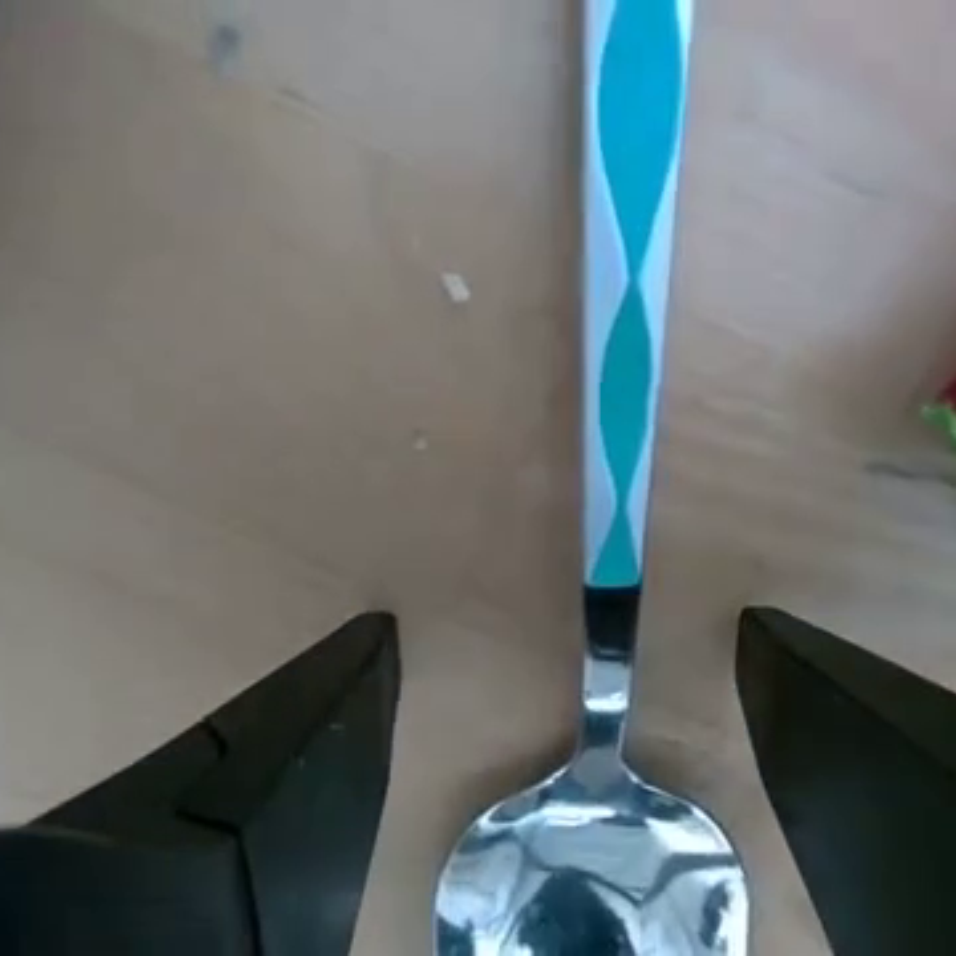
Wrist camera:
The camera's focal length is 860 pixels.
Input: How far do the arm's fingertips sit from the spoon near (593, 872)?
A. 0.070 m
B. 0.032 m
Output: B.
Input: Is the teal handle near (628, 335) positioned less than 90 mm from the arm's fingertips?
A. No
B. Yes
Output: B.
